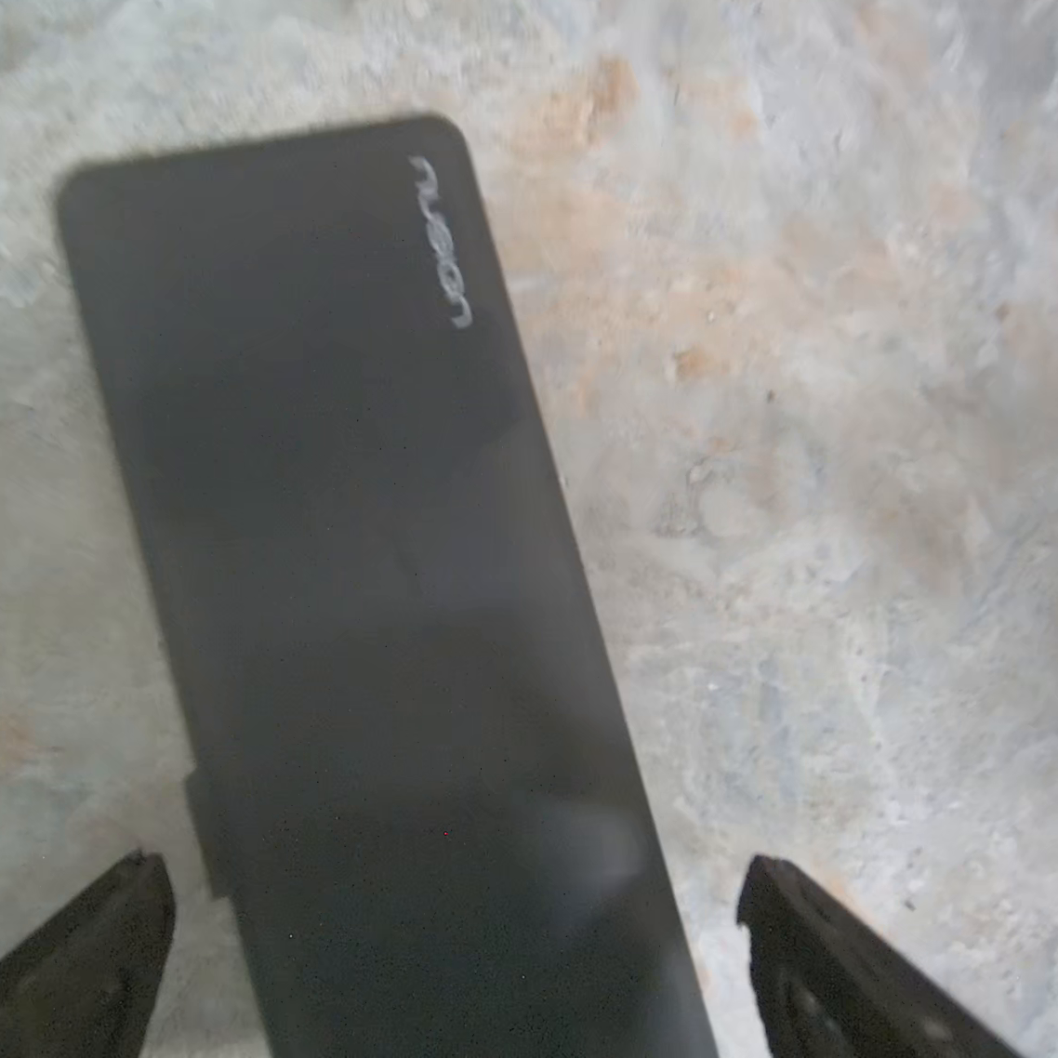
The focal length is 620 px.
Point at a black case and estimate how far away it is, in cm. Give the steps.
Location: (422, 808)
Edge pixels: (174, 674), (580, 562)
Size in pixels = √((580 - 174)² + (674 - 562)²) = 421 px
True size ≈ 7.7 cm
Distance = focal length · true size / size in pixels = 620 · 7.7 / 421 = 11.3 cm
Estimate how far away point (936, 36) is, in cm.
15.9
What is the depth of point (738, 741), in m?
0.130
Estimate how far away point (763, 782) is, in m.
0.131
